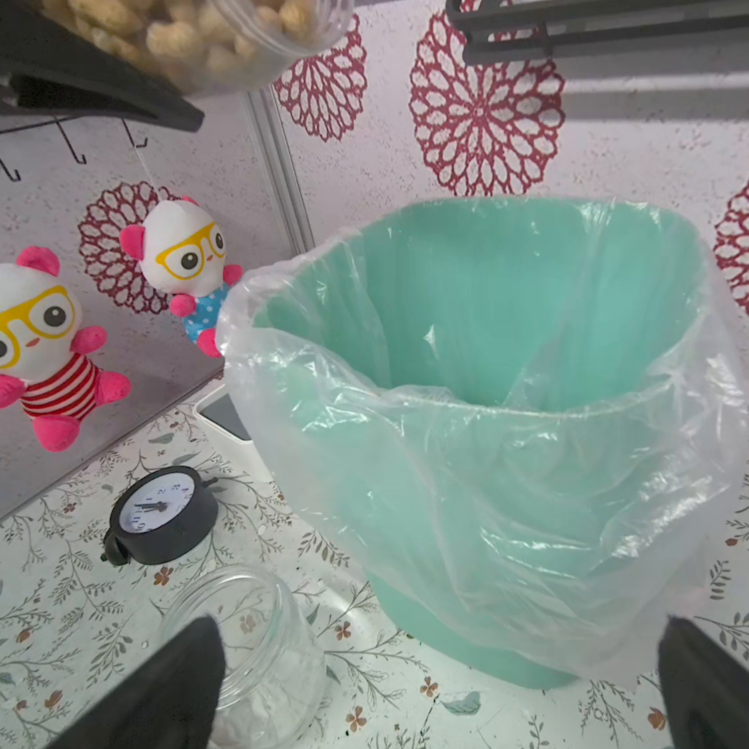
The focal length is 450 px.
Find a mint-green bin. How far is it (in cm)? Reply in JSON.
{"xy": [485, 373], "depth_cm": 39.2}
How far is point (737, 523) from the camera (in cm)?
40.1
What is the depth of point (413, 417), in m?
0.162
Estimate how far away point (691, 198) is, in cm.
47.0
